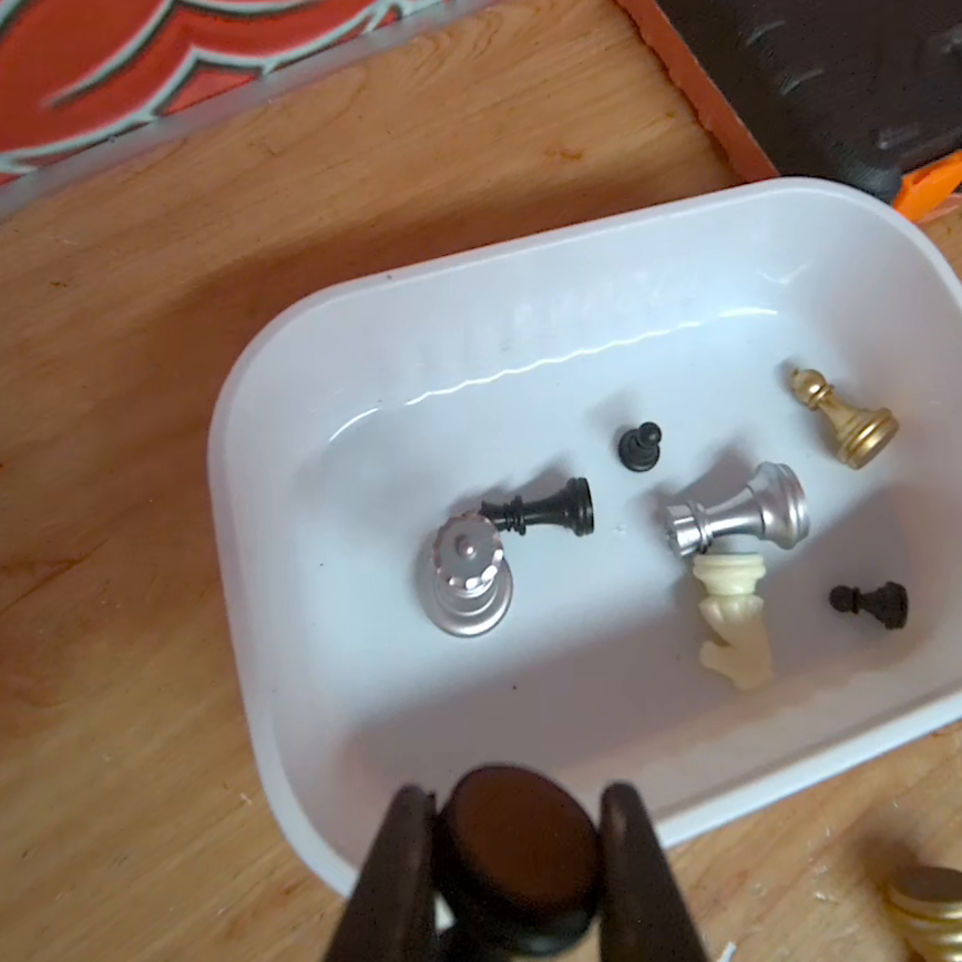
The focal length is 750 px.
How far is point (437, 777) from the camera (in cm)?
23.6
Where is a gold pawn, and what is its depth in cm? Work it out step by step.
Pixel: (843, 420)
Edges: (795, 397), (884, 446)
Apparent span = √((884 − 795)² + (446 − 397)²) = 102 px
Actual span ≈ 3.6 cm
Distance from the camera = focal length × actual span / apparent span = 750 × 3.6 / 102 = 26.5 cm
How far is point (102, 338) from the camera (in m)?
0.284
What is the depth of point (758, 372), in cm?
29.8
